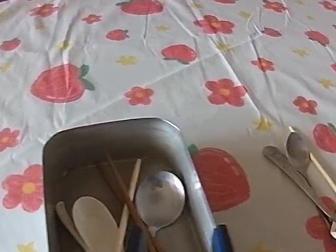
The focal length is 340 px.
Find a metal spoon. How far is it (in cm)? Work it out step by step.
Pixel: (161, 198)
Edge pixels: (138, 213), (183, 185)
Span in pixels = sqrt((183 - 138)^2 + (213 - 185)^2) = 53 px
Actual span: about 4.6 cm
Depth = focal length * actual span / span in pixels = 340 * 4.6 / 53 = 29.5 cm
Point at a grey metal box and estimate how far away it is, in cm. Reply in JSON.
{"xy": [65, 157], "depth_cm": 30.3}
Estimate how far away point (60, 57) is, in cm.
44.7
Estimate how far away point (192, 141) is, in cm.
36.6
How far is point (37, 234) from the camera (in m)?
0.276
